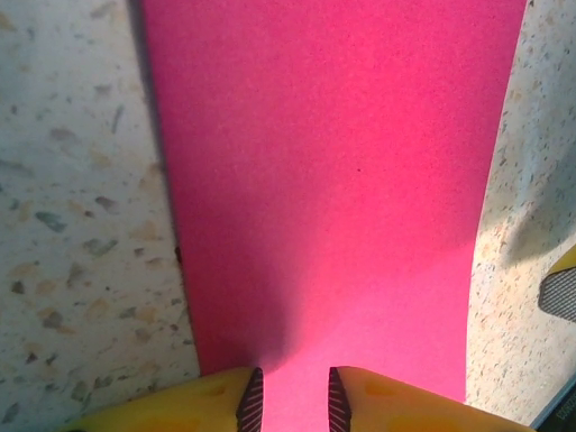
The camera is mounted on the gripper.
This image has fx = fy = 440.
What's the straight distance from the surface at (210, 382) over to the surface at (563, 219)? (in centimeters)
17.2
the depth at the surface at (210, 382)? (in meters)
0.078
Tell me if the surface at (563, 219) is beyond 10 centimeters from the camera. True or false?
true
